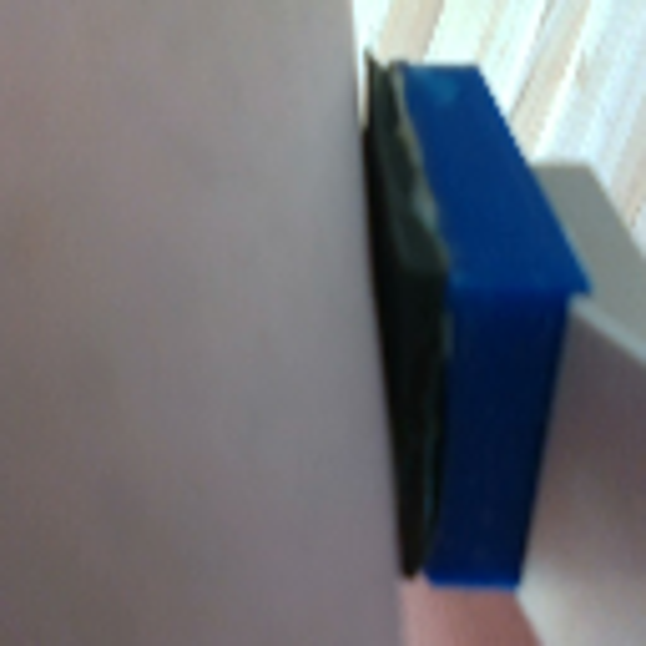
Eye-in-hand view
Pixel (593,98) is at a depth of 460 mm.
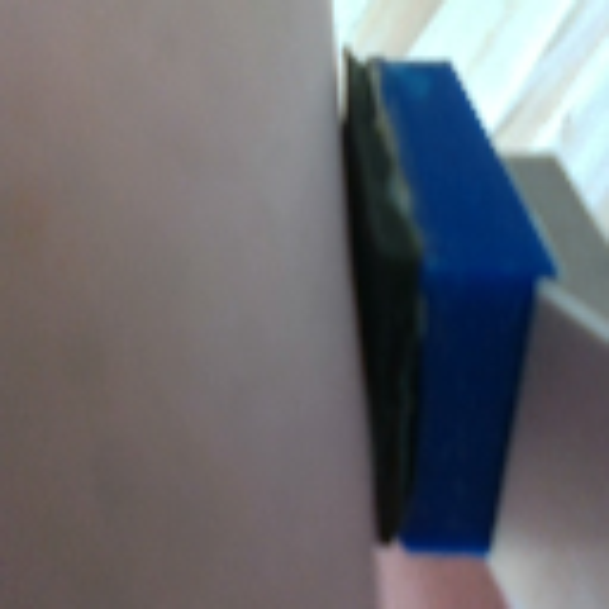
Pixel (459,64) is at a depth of 369 mm.
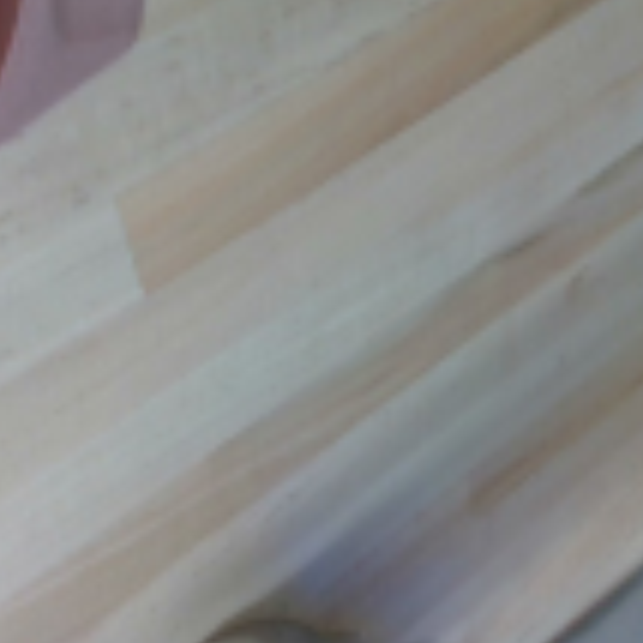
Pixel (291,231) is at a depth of 321 mm.
